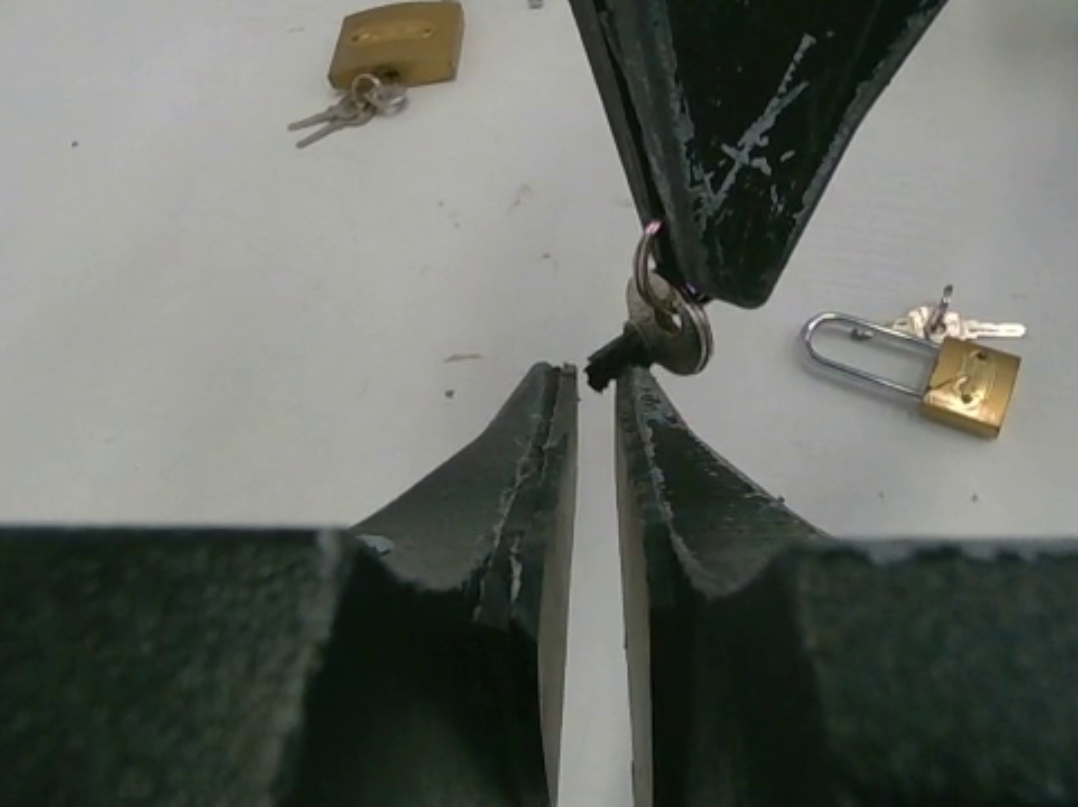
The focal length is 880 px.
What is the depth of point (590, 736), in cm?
26.2
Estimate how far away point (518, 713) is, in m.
0.075
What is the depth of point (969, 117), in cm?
38.0
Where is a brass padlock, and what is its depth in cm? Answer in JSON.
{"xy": [967, 391], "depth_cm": 29.6}
